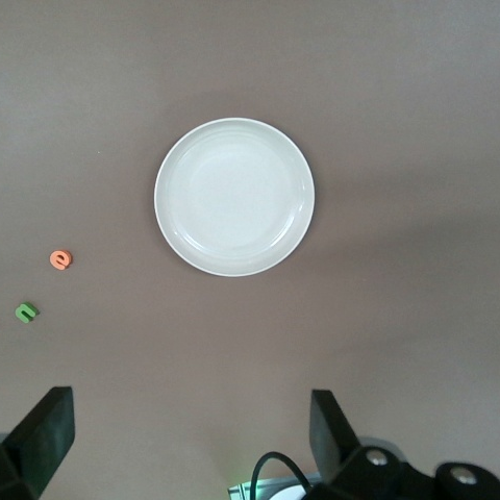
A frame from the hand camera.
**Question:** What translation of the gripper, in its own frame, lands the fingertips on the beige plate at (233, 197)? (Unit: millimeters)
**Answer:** 29 mm right / 88 mm up / 366 mm forward.

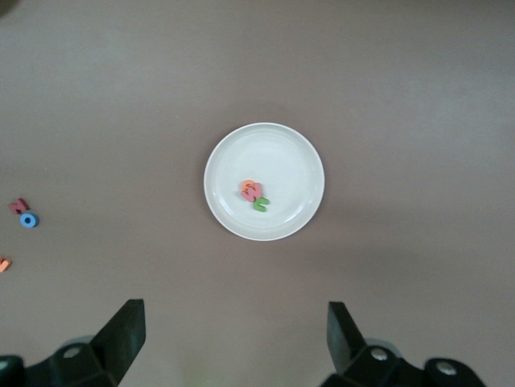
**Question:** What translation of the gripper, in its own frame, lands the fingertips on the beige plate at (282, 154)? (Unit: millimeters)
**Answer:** 53 mm right / 85 mm up / 371 mm forward.

